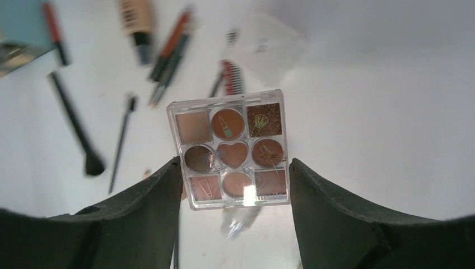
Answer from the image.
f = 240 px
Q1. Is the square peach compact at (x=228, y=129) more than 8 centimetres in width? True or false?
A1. False.

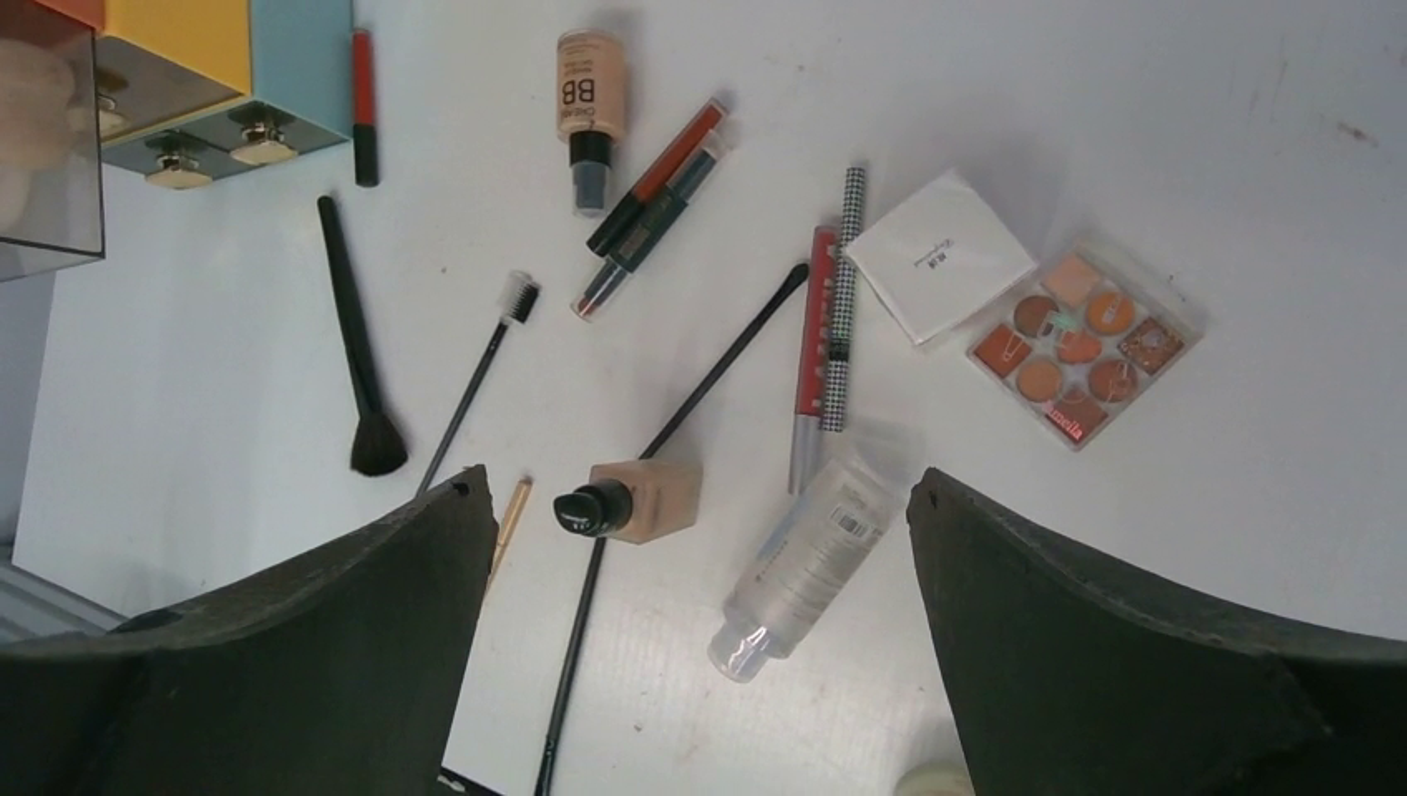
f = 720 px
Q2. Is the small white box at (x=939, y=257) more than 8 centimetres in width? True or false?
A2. False.

